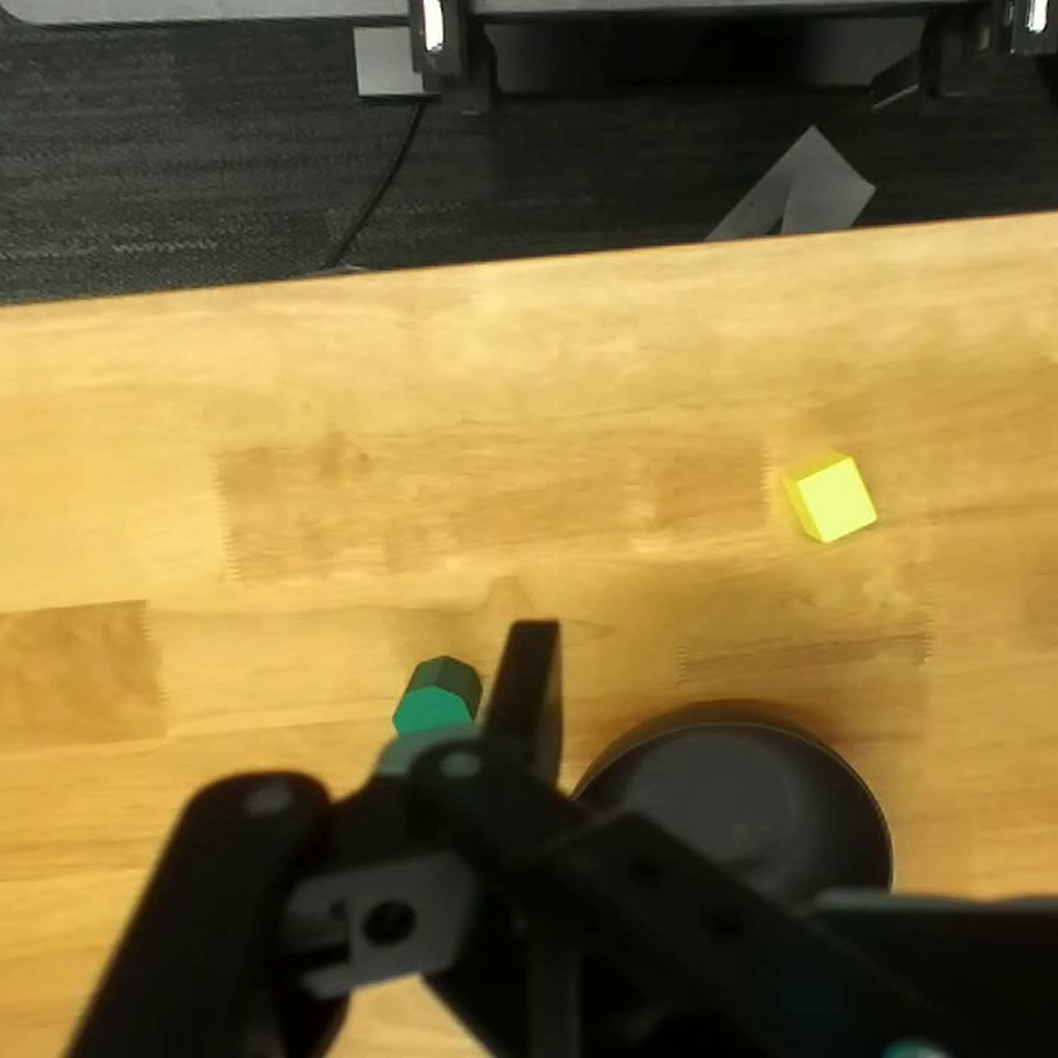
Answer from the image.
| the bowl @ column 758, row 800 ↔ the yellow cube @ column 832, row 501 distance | 17.7 cm |
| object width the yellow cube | 3.7 cm |
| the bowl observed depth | 58.8 cm |
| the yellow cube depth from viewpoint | 52.0 cm |
